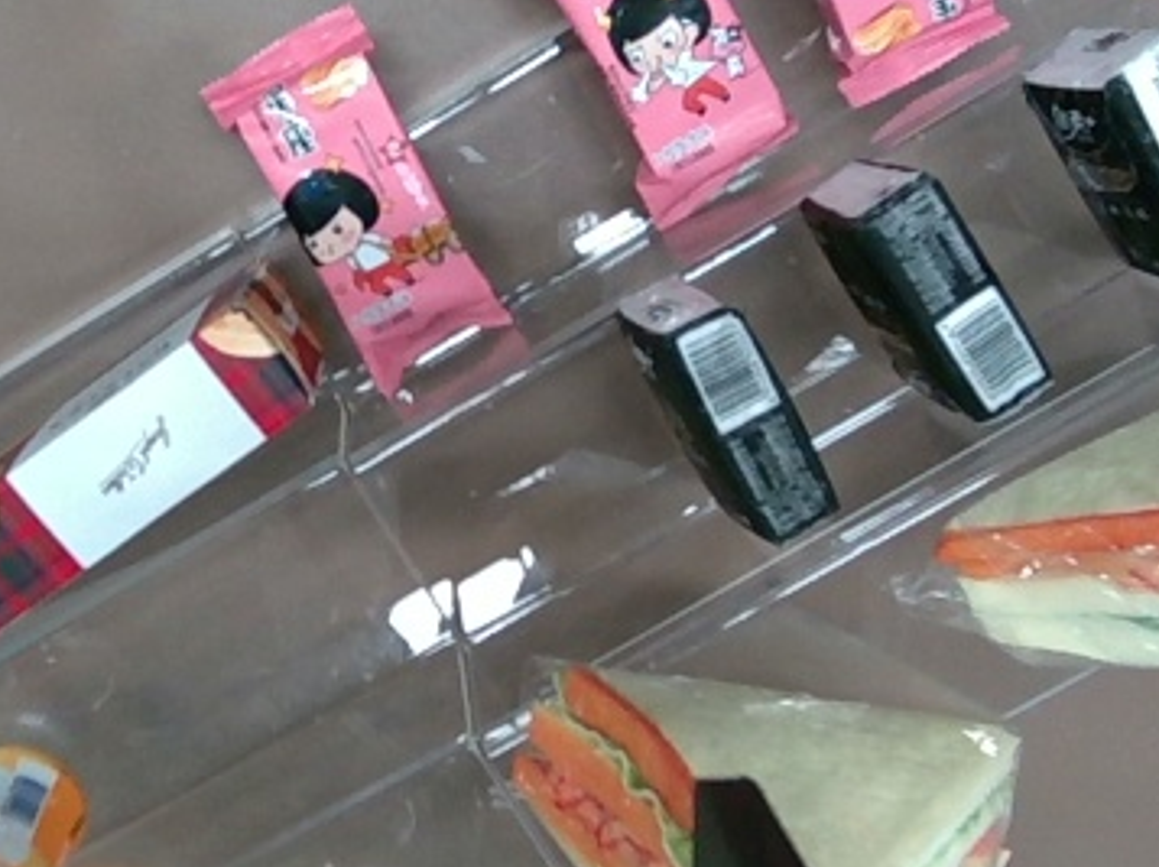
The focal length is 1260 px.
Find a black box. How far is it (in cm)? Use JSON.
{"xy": [904, 254], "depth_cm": 34.7}
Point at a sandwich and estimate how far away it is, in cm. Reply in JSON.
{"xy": [891, 800], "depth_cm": 32.1}
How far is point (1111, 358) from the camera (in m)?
0.50
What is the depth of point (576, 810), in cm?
34.1
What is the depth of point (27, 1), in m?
0.47
